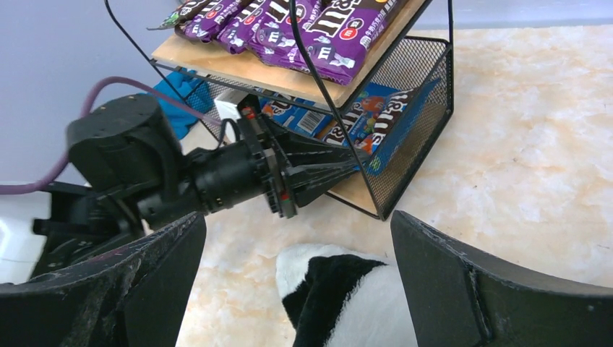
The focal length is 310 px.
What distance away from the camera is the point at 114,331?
0.076 metres

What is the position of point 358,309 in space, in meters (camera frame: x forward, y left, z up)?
(0.157, -0.026, -0.068)

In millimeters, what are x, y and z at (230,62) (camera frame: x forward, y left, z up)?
(283, 69, 102)

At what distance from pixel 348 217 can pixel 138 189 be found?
0.675 feet

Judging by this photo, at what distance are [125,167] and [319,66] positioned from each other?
0.161 metres

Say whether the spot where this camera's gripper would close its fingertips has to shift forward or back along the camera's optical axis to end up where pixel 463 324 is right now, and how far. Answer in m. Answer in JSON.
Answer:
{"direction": "back", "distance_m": 0.064}

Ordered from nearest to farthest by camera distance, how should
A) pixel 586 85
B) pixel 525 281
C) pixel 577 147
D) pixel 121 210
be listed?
pixel 525 281, pixel 121 210, pixel 577 147, pixel 586 85

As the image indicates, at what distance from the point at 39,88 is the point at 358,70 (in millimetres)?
623

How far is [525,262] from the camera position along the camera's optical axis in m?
0.256

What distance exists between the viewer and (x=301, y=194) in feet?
0.936

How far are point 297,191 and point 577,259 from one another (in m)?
0.231

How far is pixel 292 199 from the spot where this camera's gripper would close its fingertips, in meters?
0.136

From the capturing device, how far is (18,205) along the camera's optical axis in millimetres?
222

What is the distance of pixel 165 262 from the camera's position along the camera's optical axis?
0.104 m

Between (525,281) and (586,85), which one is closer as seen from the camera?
(525,281)

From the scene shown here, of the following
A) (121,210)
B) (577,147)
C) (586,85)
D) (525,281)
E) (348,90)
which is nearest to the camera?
(525,281)

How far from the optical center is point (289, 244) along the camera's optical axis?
1.153 feet

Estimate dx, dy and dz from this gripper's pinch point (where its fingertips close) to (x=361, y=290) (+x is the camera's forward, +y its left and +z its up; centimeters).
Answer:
(2.3, -3.4, -4.3)

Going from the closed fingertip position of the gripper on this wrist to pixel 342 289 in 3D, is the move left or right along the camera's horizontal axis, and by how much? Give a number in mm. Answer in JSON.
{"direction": "right", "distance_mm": 24}

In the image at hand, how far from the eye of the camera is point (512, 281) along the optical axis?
0.229 feet

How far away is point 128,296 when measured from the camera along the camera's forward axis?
0.082 m

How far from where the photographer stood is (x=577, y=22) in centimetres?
37.2

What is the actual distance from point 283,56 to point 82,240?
0.206m

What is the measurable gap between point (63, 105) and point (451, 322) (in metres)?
0.725

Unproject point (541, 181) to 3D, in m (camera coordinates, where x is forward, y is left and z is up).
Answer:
(0.286, -0.217, -0.005)

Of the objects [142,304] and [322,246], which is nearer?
[142,304]

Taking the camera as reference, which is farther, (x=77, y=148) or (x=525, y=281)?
(x=77, y=148)
